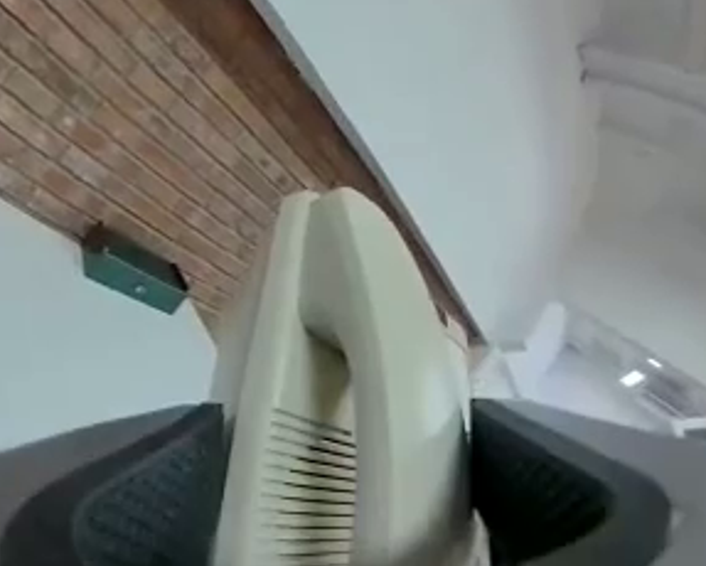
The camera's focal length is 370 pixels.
I'm trying to figure out if the spot at pixel column 119, row 185 or the spot at pixel column 517, row 237 is closer to the camera. Which?
the spot at pixel column 119, row 185
What's the spatial distance between the spot at pixel column 414, row 136 and the spot at pixel column 517, row 237? No need to be exact. Say it as you would aloud.
one hundred thirty-six centimetres
From this vantage point, how far off is the spot at pixel column 675, row 294? No need to be exact. Say it as you would aloud.
two hundred fifty-four centimetres
Give me the range from the camera to the spot at pixel column 146, row 161. No need to be exact. Say it as you would aloud.
seventy-seven centimetres
Which of these is closer to the viewer: the spot at pixel column 618, row 146 or the spot at pixel column 507, row 436?
the spot at pixel column 507, row 436
How far away does the spot at pixel column 414, row 136 sit from the point where this was shot? No need to be exact. Say it as you would aloud.
one hundred eleven centimetres
I'm wondering how far the spot at pixel column 146, row 161 is from the spot at pixel column 507, row 436. No need to be exact. Say it as you would aloud.
ninety-two centimetres
